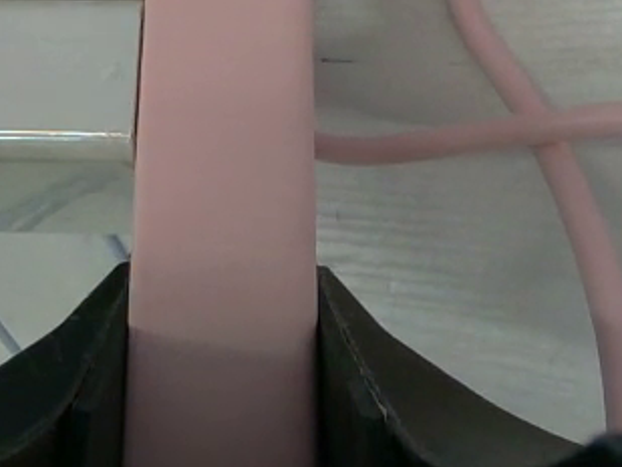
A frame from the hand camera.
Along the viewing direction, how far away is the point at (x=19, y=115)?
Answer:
11.4 cm.
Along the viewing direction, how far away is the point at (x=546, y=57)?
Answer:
20.0 cm.
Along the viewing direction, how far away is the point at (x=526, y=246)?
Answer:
21.0 cm.
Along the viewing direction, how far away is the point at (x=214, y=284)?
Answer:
11.2 cm.
